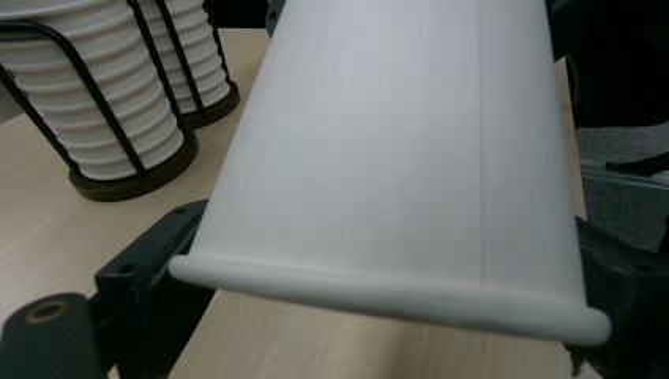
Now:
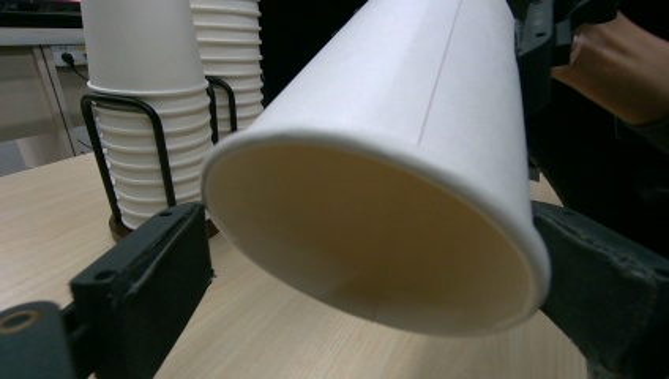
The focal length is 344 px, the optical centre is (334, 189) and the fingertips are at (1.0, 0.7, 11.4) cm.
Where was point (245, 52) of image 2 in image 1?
out of view
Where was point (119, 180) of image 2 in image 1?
[58, 128]
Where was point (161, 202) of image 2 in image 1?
[114, 146]
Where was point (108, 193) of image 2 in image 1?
[54, 146]
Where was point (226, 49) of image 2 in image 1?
out of view
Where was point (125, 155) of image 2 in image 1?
[50, 97]
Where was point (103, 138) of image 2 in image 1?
[19, 81]
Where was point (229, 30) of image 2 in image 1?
out of view
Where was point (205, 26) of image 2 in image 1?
out of view
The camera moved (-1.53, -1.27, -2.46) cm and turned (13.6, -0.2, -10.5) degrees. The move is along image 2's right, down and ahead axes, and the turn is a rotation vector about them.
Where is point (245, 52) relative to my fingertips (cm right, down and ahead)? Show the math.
Same point in image 1: out of view, so can't triangulate
Estimated depth ≈ 31.6 cm
Right of the camera = (x - centre x) · depth / focal length = (245 - 334) · 31.6 / 344 = -8.2 cm
Down from the camera = (y - centre y) · depth / focal length = (52 - 189) · 31.6 / 344 = -12.6 cm
Offset = (right, down, depth) - fingertips = (-8.2, -12.6, 31.6) - (1.0, 0.7, 11.4) = (-9.2, -13.3, 20.2) cm
Between the fingers? no
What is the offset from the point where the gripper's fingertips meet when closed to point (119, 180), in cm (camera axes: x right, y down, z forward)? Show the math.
Same point in image 1: (58, 128)
Lens distortion: small
Corrected for the turn = (58, 128) rotated by (-13.6, 0.2, 10.5) degrees = (76, 162)
Parallax in x = 76 - 119 = -43 px
Pixels from centre = 76 - 334 = -258 px
Depth = (focal length · move right - pixels from centre · move ahead) / parallax = (344 · (-1.53) - (-258) · (-2.46)) / (-43) = (-526.32 - 634.68) / (-43) = -1161 / (-43) = 27.0 cm
Right of the camera ≈ -17.1 cm
Down from the camera ≈ -0.7 cm
Offset = (right, down, depth) - fingertips = (-17.1, -0.7, 27.0) - (1.0, 0.7, 11.4) = (-18.1, -1.4, 15.6) cm
Between the fingers? no
